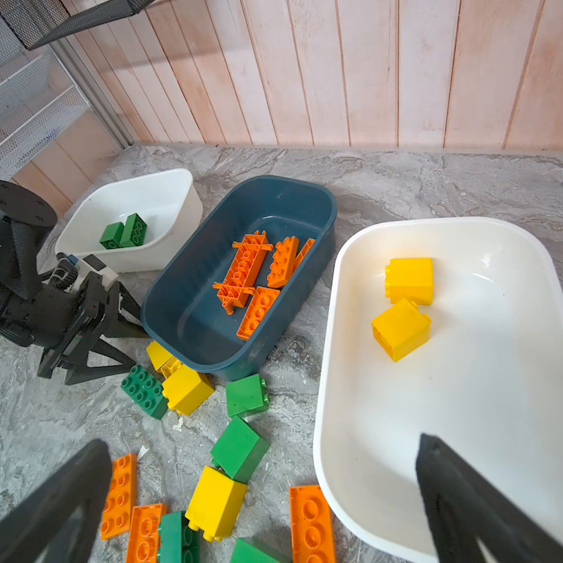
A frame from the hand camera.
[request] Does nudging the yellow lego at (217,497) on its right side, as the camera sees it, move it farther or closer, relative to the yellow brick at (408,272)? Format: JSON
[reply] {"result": "farther"}
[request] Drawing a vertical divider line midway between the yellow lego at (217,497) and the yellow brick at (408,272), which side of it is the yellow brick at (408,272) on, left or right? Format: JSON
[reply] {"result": "right"}
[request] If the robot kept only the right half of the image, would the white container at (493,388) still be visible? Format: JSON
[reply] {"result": "yes"}
